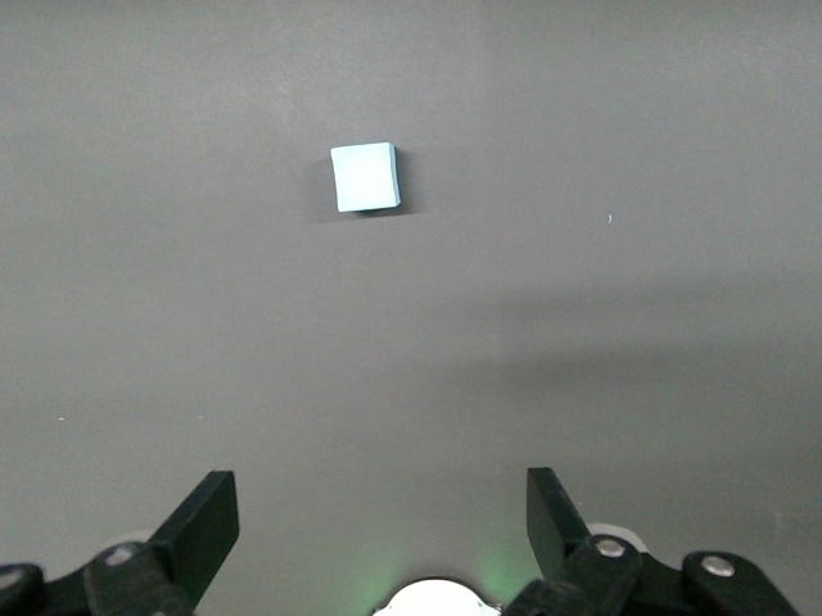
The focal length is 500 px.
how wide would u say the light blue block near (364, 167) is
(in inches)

2.4 in

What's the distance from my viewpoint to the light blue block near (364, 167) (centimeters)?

49.0 cm

